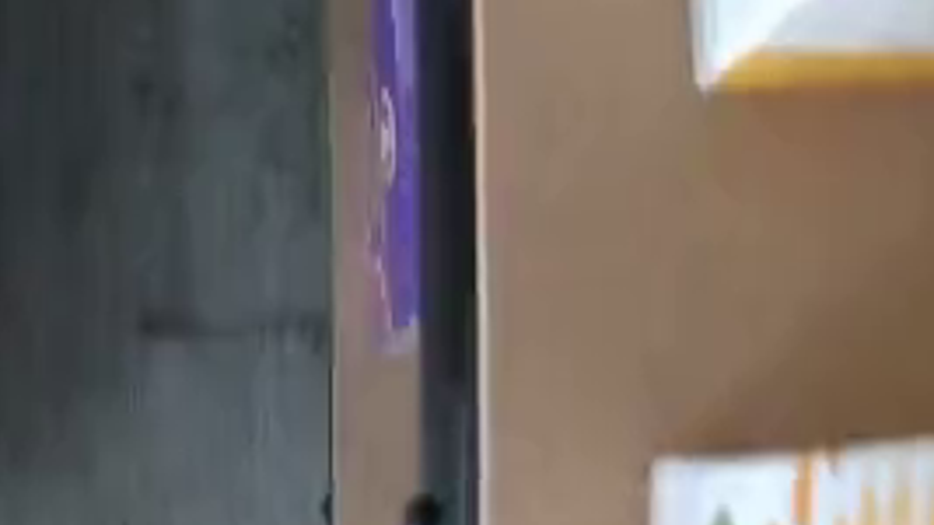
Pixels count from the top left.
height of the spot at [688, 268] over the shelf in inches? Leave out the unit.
0
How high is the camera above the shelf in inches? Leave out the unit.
11
